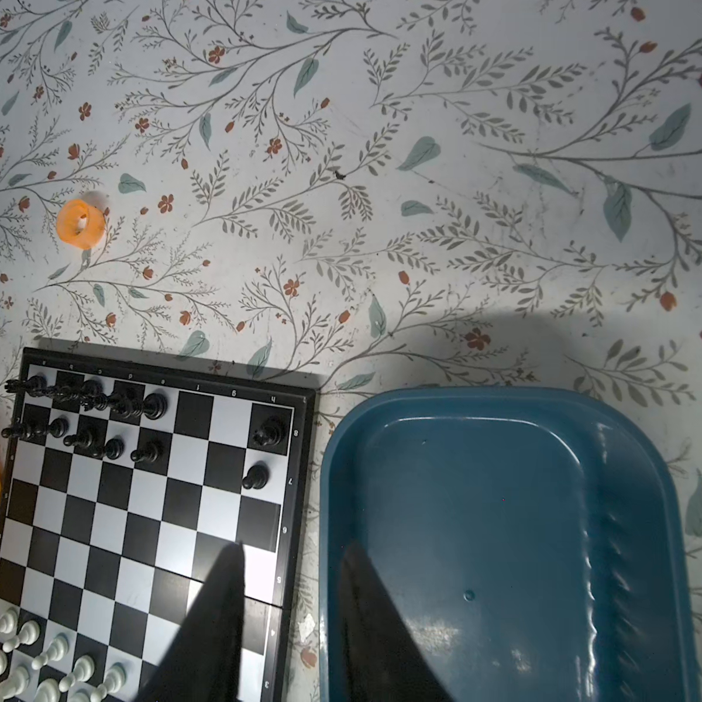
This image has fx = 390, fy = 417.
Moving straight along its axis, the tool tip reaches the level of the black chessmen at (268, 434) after 147 mm.
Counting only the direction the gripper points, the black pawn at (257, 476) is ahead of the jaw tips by 144 mm.
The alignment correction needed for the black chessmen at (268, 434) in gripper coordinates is 14 mm to the left and 83 mm down.
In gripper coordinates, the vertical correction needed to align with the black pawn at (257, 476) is 114 mm down.
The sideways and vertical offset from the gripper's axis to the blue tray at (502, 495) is 135 mm to the right and 106 mm down.
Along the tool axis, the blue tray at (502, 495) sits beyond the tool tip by 118 mm.
